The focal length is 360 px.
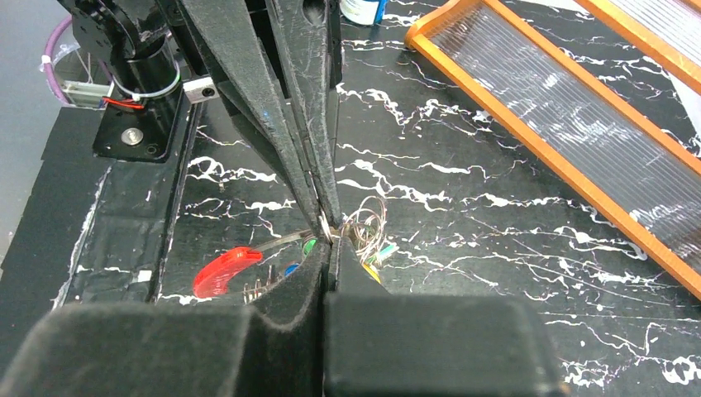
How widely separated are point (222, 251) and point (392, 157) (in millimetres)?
210

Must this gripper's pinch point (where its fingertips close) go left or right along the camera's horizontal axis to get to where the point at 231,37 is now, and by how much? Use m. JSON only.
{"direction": "left", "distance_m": 0.031}

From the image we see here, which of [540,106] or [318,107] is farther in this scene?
[540,106]

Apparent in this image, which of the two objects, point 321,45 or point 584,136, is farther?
point 584,136

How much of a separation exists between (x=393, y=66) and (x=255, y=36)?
39.2cm

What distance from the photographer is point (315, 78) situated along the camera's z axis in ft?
0.408

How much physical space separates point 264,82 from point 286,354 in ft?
0.320

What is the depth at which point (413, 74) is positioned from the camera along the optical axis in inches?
18.78

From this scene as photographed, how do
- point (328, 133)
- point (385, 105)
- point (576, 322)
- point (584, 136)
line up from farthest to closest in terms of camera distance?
point (584, 136), point (385, 105), point (576, 322), point (328, 133)

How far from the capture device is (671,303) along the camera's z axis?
401mm

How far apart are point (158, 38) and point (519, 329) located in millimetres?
387

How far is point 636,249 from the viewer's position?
1.390ft

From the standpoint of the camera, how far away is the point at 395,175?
0.405 meters

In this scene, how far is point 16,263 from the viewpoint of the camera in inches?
11.80

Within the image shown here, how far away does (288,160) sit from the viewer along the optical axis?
130 mm

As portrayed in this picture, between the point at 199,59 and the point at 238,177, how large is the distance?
21.7 centimetres

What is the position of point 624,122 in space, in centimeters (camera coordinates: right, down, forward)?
(39.1, -11.3, 50.7)

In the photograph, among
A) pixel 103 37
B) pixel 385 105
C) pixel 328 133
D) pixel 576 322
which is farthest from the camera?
pixel 385 105

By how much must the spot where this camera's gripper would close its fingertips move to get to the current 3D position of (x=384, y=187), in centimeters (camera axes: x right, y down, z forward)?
(4.5, -3.4, 24.7)

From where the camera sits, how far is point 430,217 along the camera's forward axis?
15.41 inches

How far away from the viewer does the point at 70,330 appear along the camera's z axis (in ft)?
0.104

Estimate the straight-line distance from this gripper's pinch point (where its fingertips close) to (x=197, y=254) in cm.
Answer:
22.7

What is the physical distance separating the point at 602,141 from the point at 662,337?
251mm

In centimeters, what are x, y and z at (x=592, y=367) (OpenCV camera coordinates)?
(24.0, 16.5, 35.3)

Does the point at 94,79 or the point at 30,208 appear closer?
the point at 30,208

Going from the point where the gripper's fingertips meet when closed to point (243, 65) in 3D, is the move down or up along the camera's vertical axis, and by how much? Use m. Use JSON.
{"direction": "up", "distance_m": 0.063}

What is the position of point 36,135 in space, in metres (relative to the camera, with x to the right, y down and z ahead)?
(-0.310, -0.066, 0.350)
